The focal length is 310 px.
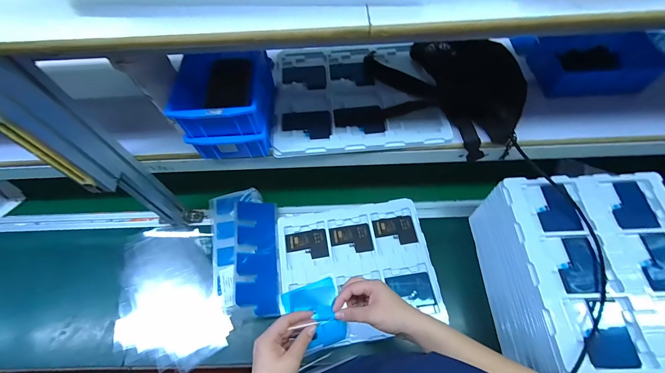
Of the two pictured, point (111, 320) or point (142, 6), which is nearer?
point (142, 6)

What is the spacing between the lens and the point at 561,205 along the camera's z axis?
540mm

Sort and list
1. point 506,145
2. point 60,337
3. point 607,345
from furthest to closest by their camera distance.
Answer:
point 60,337 → point 506,145 → point 607,345

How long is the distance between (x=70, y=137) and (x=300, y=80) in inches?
15.56

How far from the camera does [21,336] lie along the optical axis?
65.4 cm

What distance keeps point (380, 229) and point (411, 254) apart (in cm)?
8.5

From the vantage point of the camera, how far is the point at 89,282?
67.8 cm

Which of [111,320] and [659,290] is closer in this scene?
[659,290]

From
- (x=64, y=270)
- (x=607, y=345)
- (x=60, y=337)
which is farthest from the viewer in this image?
(x=64, y=270)

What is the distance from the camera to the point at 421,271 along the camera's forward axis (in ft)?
2.111

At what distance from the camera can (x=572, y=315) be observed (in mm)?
455

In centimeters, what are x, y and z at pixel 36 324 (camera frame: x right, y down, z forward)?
(-63.0, 29.4, 65.3)

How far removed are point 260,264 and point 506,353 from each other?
502 mm

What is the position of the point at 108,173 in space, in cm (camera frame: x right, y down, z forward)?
(-36.2, -2.1, 49.6)

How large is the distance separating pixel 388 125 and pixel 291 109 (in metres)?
0.189

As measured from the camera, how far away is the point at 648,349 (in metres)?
0.428

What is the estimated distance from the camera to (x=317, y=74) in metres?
0.644

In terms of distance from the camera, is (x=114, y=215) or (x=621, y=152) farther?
(x=114, y=215)

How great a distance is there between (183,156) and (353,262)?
0.402 metres

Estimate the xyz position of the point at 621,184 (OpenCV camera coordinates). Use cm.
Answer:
(52.3, -0.4, 55.6)

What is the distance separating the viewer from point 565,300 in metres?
0.466

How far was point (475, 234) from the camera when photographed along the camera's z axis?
26.99 inches

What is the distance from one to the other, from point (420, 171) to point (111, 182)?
62.0 centimetres
